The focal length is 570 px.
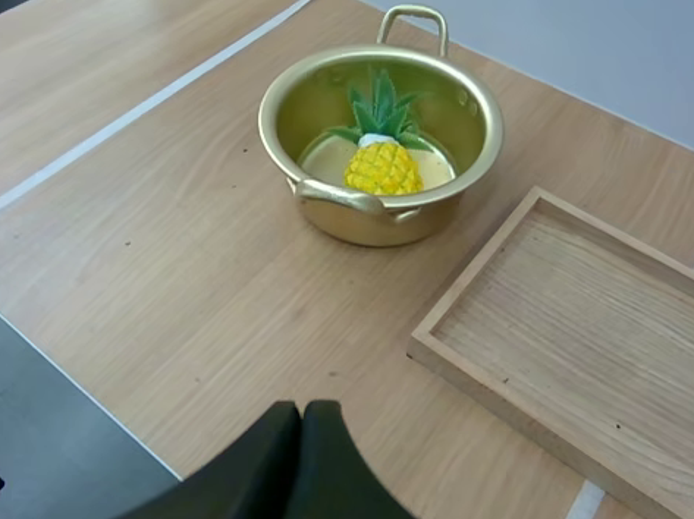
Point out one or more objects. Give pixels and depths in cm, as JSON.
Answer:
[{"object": "yellow pineapple", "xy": [380, 162], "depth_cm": 38.0}, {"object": "empty wooden tray", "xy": [659, 384], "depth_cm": 33.8}]

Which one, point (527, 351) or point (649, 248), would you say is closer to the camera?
point (527, 351)

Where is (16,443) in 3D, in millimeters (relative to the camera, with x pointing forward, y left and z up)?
(1049, 605, -338)

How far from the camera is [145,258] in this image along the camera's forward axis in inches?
15.96

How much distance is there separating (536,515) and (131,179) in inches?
14.54

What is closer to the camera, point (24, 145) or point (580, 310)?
point (580, 310)

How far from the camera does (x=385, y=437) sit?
328mm

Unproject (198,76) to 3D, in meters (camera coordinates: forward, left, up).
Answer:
(0.527, 0.135, 0.167)

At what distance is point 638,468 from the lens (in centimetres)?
30.8

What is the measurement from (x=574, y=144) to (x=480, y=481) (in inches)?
11.83

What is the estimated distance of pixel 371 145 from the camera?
0.40 metres

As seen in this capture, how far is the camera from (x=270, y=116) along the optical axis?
39.3 cm

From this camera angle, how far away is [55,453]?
3.406ft

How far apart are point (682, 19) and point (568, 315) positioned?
0.24 meters

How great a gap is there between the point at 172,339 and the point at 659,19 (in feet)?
1.39

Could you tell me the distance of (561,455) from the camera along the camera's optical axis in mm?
315

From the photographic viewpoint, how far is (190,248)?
0.41 meters
